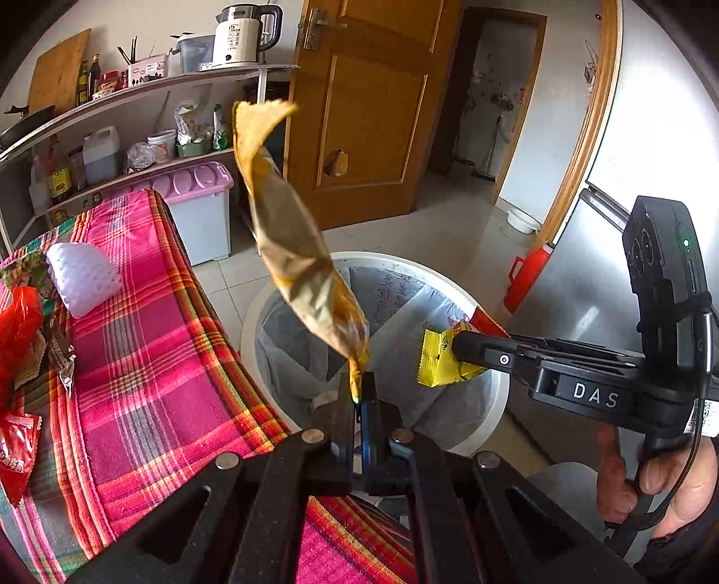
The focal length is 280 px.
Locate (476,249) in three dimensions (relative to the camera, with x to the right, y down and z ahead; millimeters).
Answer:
(677, -333, 1417)

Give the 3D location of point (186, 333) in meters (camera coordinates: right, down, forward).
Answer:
(-0.108, 0.016, 0.153)

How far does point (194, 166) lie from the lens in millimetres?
898

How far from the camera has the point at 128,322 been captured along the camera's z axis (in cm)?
14.7

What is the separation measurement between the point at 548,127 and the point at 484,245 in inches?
50.33

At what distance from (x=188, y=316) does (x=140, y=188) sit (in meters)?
1.025

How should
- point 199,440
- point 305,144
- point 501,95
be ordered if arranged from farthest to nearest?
point 501,95 > point 305,144 > point 199,440

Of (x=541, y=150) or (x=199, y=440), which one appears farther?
(x=541, y=150)

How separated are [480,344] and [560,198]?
1.065 metres

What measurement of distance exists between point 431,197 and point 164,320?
2.018m

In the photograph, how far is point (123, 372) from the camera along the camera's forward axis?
122 mm

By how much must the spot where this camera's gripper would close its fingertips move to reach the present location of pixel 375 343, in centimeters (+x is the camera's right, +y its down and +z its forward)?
(2.6, 1.0, 23.1)

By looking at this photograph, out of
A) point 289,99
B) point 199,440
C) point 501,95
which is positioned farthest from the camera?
point 501,95

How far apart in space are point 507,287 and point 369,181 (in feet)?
2.748

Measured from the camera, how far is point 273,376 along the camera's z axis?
0.825 ft

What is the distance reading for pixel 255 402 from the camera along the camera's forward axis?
0.437ft

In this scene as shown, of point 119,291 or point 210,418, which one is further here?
point 119,291

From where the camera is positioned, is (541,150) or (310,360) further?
(541,150)

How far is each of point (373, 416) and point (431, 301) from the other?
245mm

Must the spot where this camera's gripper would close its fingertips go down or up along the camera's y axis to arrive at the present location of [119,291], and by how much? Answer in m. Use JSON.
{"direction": "up", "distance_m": 0.049}

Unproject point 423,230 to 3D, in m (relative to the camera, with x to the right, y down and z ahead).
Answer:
(0.373, -0.431, 1.439)

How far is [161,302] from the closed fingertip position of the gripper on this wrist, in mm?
149

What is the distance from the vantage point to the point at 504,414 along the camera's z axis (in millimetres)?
690

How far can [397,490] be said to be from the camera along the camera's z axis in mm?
65

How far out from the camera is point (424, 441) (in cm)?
7.5

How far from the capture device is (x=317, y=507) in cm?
9.9

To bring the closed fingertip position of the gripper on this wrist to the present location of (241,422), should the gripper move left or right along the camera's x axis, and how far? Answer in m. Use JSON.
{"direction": "left", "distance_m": 0.057}
